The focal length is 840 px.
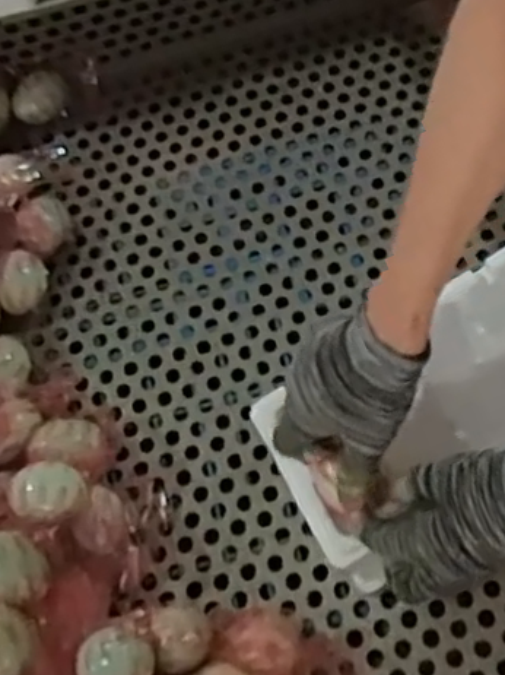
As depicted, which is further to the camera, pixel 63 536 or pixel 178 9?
pixel 178 9

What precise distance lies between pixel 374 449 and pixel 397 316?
92 mm

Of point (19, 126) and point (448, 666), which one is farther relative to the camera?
point (19, 126)

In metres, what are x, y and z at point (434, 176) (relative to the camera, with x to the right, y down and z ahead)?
(0.096, -0.086, 0.433)

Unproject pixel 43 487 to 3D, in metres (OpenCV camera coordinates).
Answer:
(-0.152, 0.107, 0.661)

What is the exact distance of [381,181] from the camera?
2.615ft

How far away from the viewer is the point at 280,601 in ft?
2.248

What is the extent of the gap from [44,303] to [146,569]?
0.836 feet

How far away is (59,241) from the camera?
30.90 inches

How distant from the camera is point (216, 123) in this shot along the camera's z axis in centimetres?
84.2

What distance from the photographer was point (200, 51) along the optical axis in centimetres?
88.2

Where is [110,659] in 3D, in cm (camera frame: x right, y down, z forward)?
(-9.1, 20.8, 59.7)

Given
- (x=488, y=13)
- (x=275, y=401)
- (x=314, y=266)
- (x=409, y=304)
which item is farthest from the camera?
(x=314, y=266)

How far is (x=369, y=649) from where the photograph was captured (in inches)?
25.99

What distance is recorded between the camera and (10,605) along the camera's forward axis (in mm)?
618

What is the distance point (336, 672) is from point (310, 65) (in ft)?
1.872

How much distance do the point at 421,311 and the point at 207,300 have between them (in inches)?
13.07

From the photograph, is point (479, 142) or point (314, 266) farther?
point (314, 266)

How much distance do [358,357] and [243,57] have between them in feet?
1.603

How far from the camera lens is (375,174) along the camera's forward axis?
800 mm

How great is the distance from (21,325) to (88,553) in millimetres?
217

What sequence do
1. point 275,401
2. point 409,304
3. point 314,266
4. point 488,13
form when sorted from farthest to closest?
point 314,266
point 275,401
point 409,304
point 488,13

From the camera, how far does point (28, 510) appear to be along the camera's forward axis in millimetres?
662
